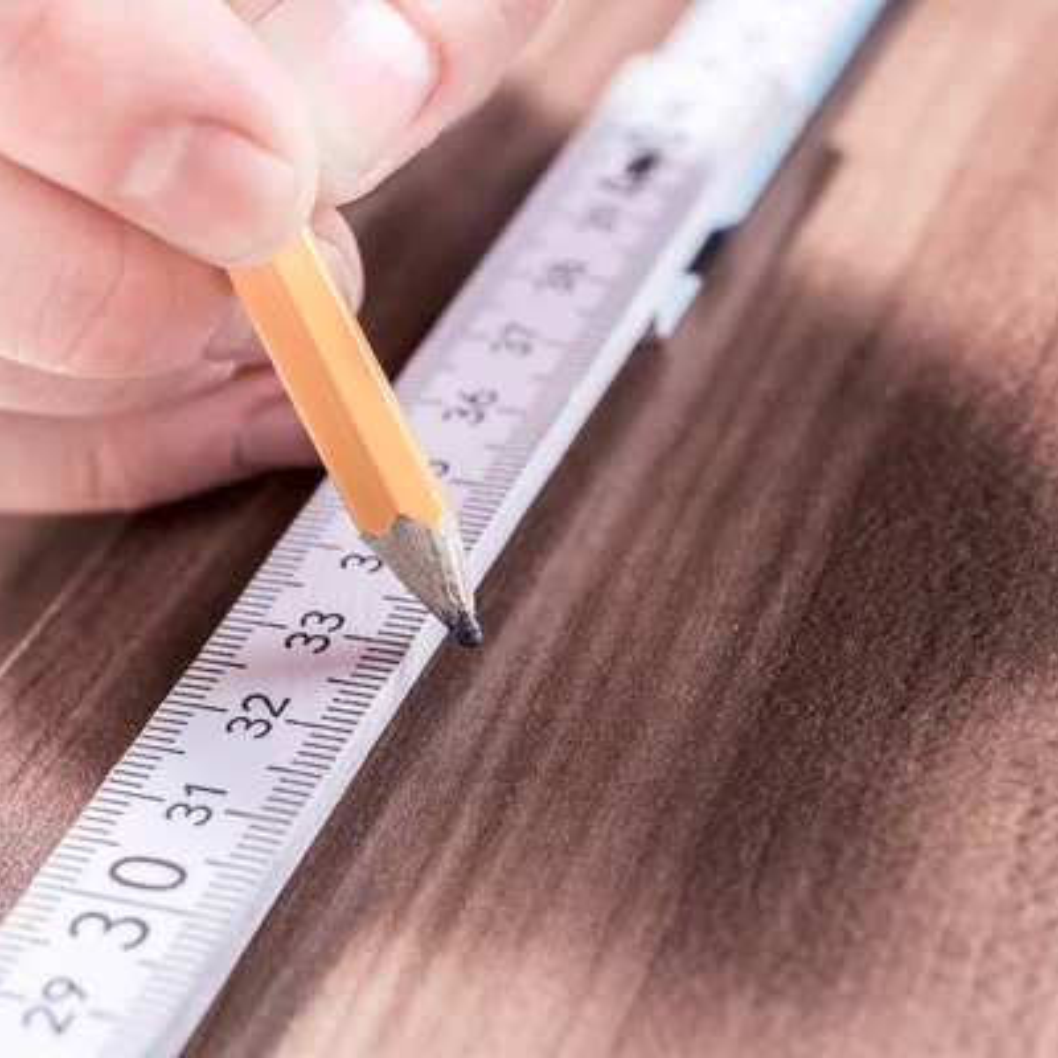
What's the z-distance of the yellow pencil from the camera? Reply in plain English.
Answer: From where the picture was taken, the yellow pencil is about 24.6 centimeters away.
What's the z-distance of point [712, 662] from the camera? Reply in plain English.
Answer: From where the picture was taken, point [712, 662] is about 25.1 centimeters away.
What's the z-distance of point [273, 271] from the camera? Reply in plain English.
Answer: From where the picture was taken, point [273, 271] is about 24.5 centimeters away.
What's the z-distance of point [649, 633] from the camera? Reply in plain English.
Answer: From where the picture was taken, point [649, 633] is about 25.6 centimeters away.
